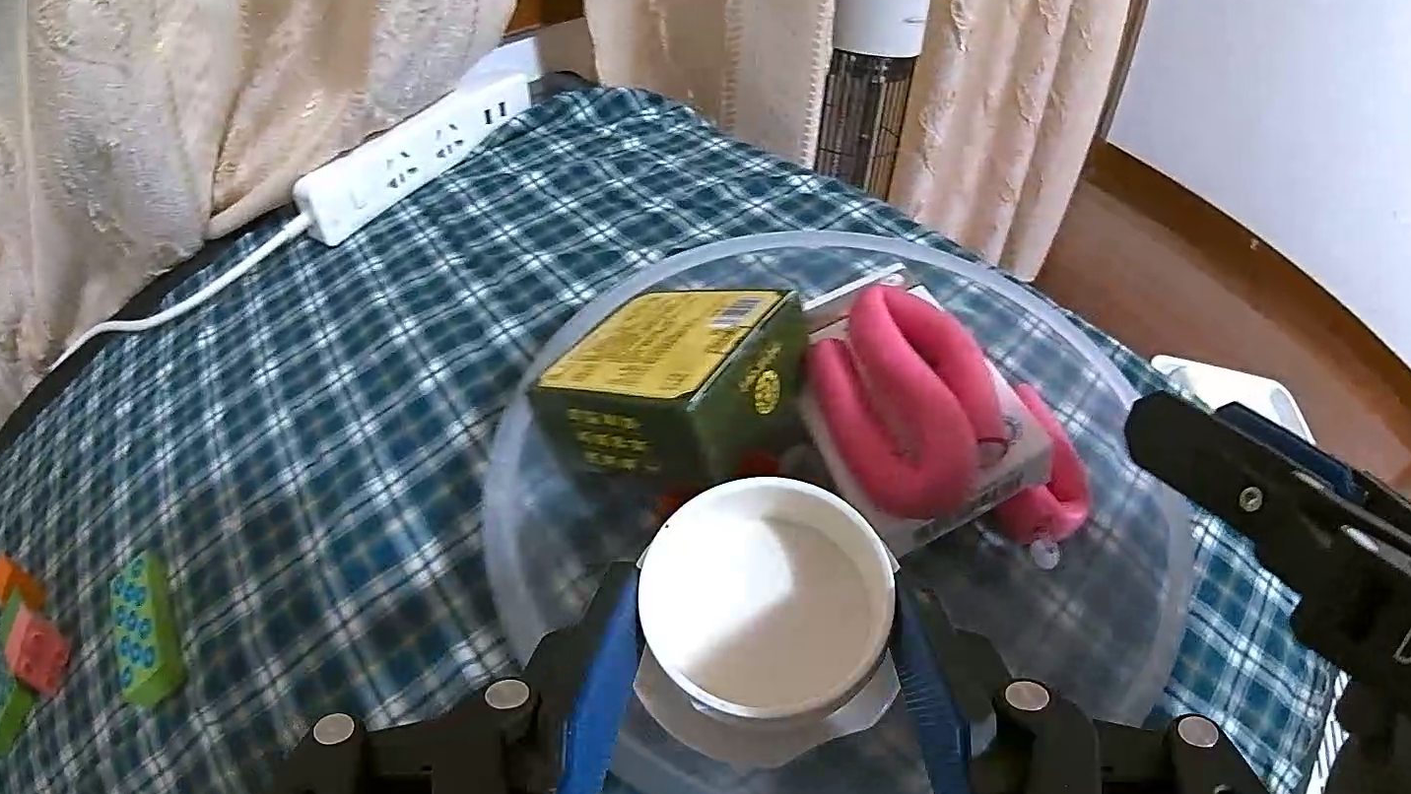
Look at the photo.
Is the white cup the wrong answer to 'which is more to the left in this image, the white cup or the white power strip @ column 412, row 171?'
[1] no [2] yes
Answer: 2
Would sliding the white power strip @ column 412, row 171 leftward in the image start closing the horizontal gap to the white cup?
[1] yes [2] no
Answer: 2
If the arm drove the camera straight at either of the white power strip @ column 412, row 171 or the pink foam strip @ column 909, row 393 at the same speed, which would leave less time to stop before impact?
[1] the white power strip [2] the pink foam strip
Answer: 2
